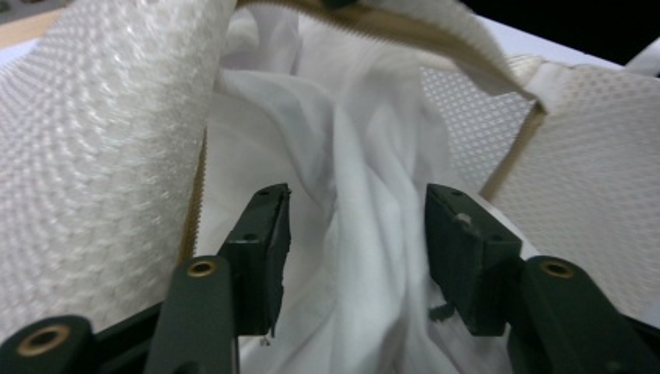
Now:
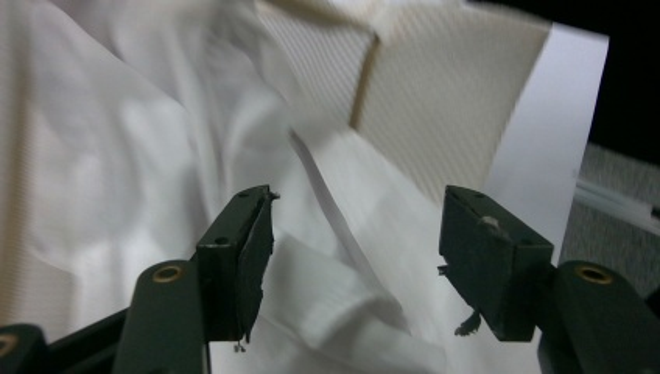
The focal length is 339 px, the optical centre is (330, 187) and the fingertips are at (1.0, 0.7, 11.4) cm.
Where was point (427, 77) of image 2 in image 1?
[591, 150]
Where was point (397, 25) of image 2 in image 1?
[566, 91]
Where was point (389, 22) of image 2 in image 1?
[555, 86]
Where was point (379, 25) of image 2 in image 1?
[542, 91]
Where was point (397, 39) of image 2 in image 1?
[565, 107]
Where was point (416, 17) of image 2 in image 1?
[594, 84]
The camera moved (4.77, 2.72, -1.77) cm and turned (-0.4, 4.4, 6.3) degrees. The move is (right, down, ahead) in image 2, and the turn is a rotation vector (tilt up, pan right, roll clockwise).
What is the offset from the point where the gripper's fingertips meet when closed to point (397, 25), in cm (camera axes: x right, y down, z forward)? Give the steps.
Same point in image 1: (566, 91)
Lens distortion: small
Corrected for the turn = (566, 91) rotated by (0.4, -4.4, -6.3) degrees = (518, 70)
Shift in x = 518 − 397 = 121 px
Pixels from centre = 518 − 330 = 188 px
Depth = (focal length × move right − pixels from centre × move ahead) ÷ shift = (339 × 4.77 − 188 × (-1.77)) ÷ 121 = (1617.03 − (-332.76)) ÷ 121 = 1949.79 ÷ 121 = 16.1 cm
Right of the camera = (x − centre x) × depth ÷ focal length = (397 − 330) × 16.1 ÷ 339 = 3.2 cm
Down from the camera = (y − centre y) × depth ÷ focal length = (25 − 187) × 16.1 ÷ 339 = -7.7 cm
From the fingertips = (right, down, depth) − fingertips = (3.2, -7.7, 16.1) − (1.0, 0.7, 11.4) = (2.2, -8.4, 4.7) cm
Between the fingers? no
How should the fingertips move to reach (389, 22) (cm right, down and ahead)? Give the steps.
Same point in image 1: (555, 86)
Lens distortion: small
Corrected for the turn = (555, 86) rotated by (0.4, -4.4, -6.3) degrees = (508, 66)
Shift in x = 508 − 389 = 119 px
Pixels from centre = 508 − 330 = 178 px
Depth = (focal length × move right − pixels from centre × move ahead) ÷ shift = (339 × 4.77 − 178 × (-1.77)) ÷ 119 = (1617.03 − (-315.06)) ÷ 119 = 1932.09 ÷ 119 = 16.2 cm
Right of the camera = (x − centre x) × depth ÷ focal length = (389 − 330) × 16.2 ÷ 339 = 2.8 cm
Down from the camera = (y − centre y) × depth ÷ focal length = (22 − 187) × 16.2 ÷ 339 = -7.9 cm
From the fingertips = (right, down, depth) − fingertips = (2.8, -7.9, 16.2) − (1.0, 0.7, 11.4) = (1.8, -8.6, 4.8) cm
Between the fingers? no
